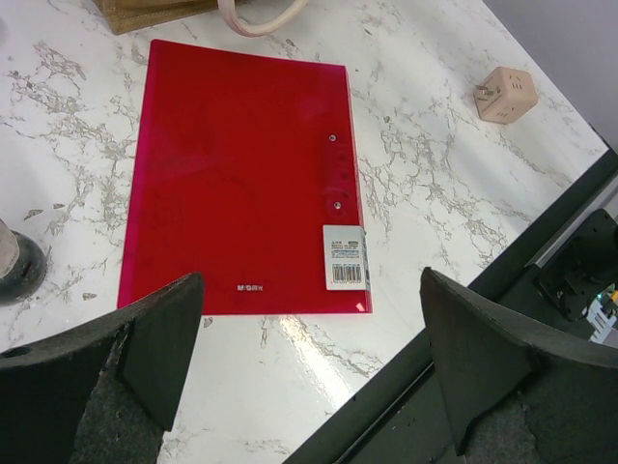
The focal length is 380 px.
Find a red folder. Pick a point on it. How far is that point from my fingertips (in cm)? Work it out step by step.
Where the fingertips would meet: at (310, 281), depth ≈ 14.9 cm
Red folder: at (241, 164), depth ≈ 41.0 cm
Ahead = object depth − fingertip depth = 41.0 − 14.9 = 26.1 cm
Right of the fingertips ≈ -7.7 cm
Down from the fingertips ≈ -9.3 cm
Total distance = √(ahead² + right² + down²) = √(26.1² + (-7.7)² + (-9.3)²) = 28.8 cm
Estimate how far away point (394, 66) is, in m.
0.540
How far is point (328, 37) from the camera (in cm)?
51.9
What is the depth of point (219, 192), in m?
0.393
